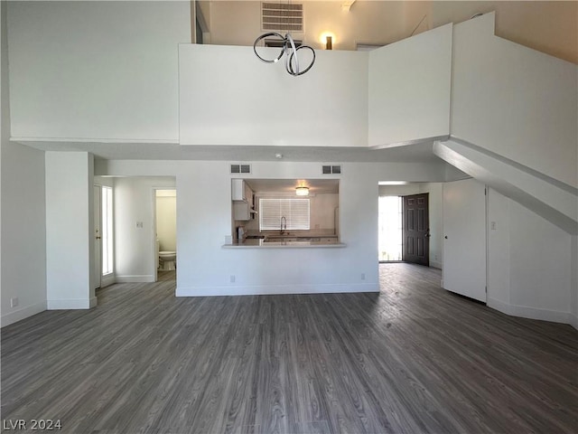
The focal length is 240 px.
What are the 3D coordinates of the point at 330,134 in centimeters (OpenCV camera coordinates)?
(61, -120, 343)

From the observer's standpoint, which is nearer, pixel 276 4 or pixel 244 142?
pixel 244 142

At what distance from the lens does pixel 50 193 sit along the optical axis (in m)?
3.73

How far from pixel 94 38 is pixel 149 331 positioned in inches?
161

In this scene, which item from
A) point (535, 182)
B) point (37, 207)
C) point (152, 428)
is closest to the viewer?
point (152, 428)

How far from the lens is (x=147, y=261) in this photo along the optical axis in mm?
5316

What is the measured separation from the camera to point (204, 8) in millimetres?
4605

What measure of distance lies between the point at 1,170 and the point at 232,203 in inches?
123

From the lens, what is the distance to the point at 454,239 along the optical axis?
14.4 feet

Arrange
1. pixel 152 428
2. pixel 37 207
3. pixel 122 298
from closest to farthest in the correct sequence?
pixel 152 428, pixel 37 207, pixel 122 298

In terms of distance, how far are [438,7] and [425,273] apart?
5.34 m

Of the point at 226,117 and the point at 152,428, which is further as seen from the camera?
the point at 226,117

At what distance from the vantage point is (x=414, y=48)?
313 cm

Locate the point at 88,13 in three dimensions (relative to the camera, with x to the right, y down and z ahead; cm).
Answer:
(-279, -284, 329)

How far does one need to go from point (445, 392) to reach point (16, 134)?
5.78m

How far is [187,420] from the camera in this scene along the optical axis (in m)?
1.67

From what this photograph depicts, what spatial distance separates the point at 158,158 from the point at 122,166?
0.69 metres

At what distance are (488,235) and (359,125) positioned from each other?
2.75m

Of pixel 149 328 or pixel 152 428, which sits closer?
pixel 152 428

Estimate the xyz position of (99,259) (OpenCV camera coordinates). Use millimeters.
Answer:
(-3914, 869, 4883)

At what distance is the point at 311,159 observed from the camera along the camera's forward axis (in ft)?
14.2

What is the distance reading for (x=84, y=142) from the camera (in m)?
3.35

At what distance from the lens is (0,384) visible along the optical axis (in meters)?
2.05
